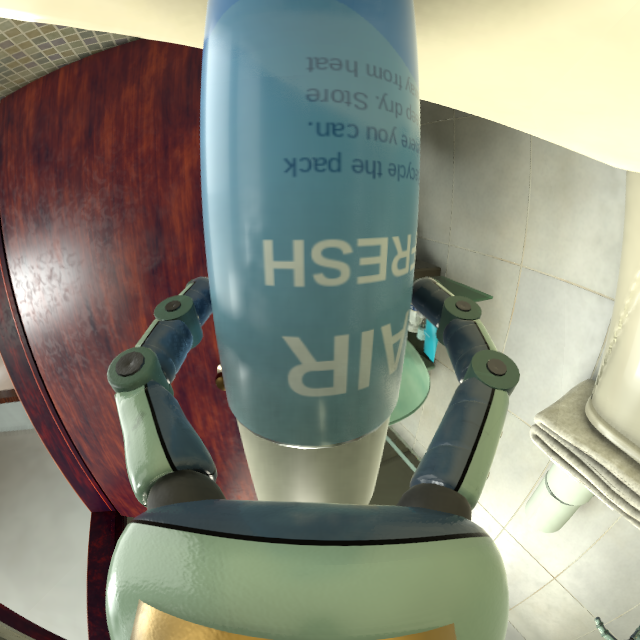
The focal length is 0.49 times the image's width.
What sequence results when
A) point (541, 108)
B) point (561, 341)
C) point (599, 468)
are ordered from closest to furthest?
point (541, 108)
point (599, 468)
point (561, 341)

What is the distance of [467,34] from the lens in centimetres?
6.9

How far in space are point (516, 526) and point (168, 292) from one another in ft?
3.74

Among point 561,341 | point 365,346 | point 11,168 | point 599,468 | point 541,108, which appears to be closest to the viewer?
point 365,346

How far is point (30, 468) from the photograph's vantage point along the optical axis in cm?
179.4

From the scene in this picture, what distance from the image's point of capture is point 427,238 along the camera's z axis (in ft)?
2.67

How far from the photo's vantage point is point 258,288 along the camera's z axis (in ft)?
0.18

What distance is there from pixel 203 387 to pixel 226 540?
3.190ft

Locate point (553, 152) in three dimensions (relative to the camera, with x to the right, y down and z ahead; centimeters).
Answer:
(44.0, -31.6, 41.1)

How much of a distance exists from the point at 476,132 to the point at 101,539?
2178mm

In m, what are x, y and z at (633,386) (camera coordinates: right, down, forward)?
(0.398, 0.084, 0.246)

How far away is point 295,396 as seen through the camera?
6.1cm

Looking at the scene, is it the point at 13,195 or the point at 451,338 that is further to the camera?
the point at 13,195

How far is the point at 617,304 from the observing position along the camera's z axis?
27.2 cm

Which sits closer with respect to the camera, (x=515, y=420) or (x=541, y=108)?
(x=541, y=108)

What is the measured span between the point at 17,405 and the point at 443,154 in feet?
13.29

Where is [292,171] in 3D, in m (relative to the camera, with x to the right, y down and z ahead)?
(-0.004, -0.023, 0.045)

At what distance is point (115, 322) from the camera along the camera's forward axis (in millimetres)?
798

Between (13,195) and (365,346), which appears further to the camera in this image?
(13,195)

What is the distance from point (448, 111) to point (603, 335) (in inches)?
24.58

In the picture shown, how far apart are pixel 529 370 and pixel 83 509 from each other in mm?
2876

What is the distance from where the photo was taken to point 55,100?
50.5 cm

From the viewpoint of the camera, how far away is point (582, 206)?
390 mm
